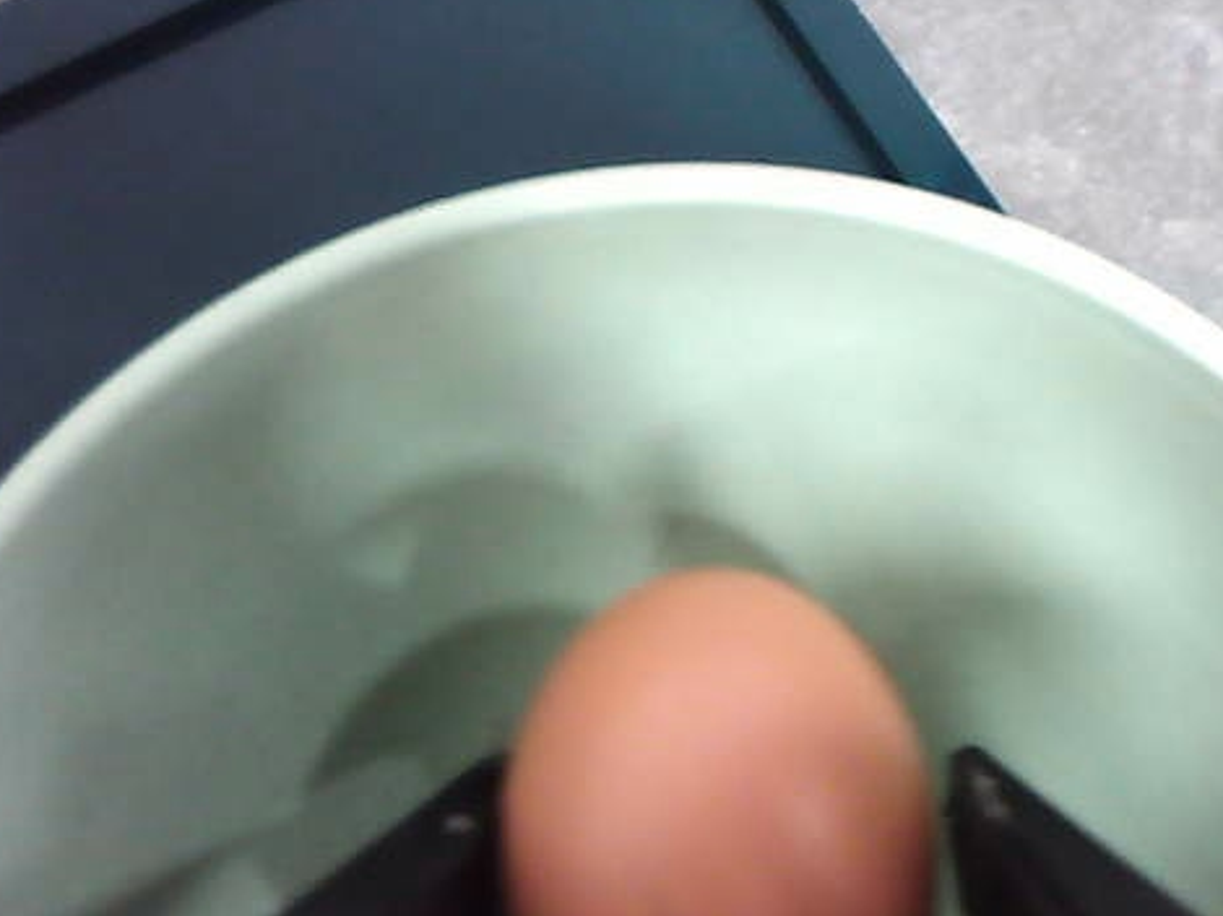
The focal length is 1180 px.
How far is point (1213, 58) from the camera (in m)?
0.185
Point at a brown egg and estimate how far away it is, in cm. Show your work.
Location: (719, 792)
Edge pixels: (506, 849), (930, 849)
Size in pixels = 930 - 506 = 424 px
Actual size ~ 3.9 cm
Depth = focal length * actual size / size in pixels = 1180 * 3.9 / 424 = 10.9 cm
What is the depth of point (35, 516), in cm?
9.1
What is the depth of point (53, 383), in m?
0.147
